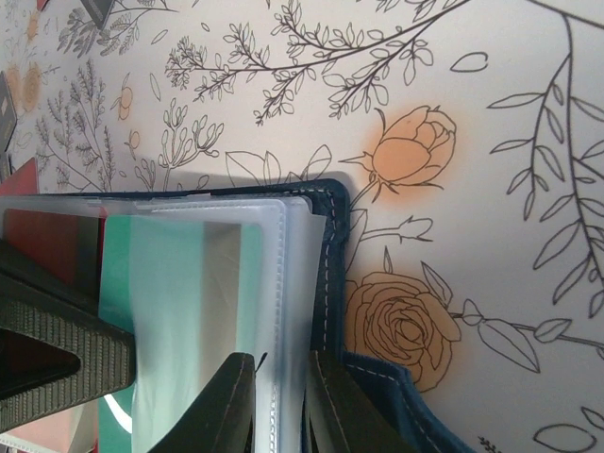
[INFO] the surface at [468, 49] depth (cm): 8.3
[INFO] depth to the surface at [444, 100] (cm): 8.6
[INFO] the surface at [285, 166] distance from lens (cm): 11.1
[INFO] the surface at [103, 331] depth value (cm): 11.5
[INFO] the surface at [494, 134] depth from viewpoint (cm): 8.0
